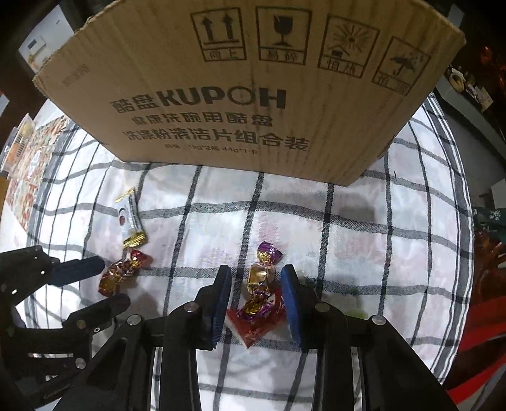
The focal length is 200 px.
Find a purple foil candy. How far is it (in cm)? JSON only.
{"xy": [268, 253], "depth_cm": 13.7}
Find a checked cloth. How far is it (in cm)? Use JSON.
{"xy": [387, 244], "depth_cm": 14.0}
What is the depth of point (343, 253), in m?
0.141
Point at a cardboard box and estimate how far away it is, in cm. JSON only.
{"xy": [304, 89], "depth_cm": 6.5}
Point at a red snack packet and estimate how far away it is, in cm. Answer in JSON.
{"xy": [246, 331], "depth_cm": 11.8}
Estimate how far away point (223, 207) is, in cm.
15.6
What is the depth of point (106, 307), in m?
0.095
